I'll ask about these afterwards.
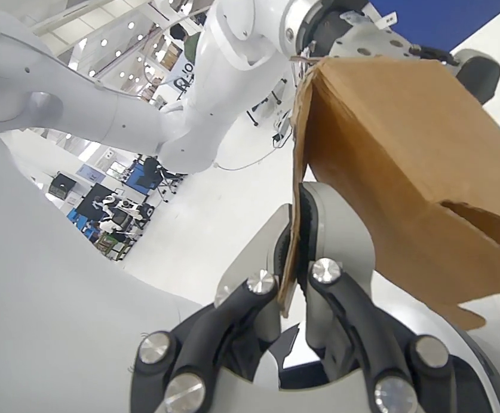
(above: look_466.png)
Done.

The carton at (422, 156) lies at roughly 3.7 inches from the camera.
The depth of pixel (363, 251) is 3.6 inches.
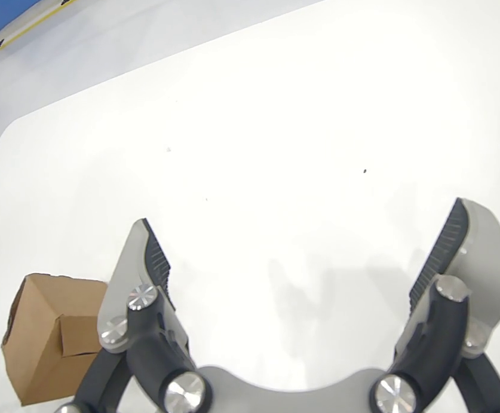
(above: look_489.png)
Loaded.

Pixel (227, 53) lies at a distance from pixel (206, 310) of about 13.2 inches.
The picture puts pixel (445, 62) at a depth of 9.8 inches.
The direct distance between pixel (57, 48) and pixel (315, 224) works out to 129.0 inches.
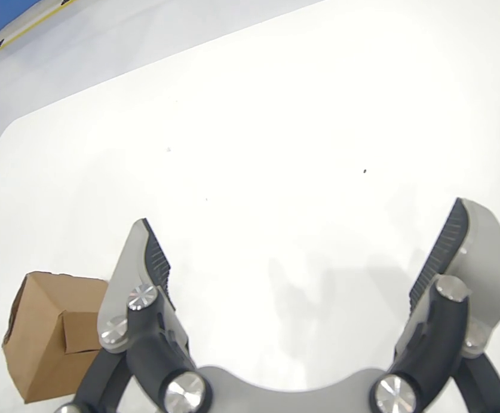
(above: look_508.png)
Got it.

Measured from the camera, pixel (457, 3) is 10.3 inches away.
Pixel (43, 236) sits 17.7 inches from the camera.
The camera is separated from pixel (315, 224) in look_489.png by 10.1 inches.
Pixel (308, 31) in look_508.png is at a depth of 13.5 inches.
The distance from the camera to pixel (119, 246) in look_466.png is 197.6 inches.
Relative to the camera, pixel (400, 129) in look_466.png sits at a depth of 3.9 inches.
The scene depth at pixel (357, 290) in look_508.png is 8.6 inches.
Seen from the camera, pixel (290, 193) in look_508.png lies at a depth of 11.0 inches.
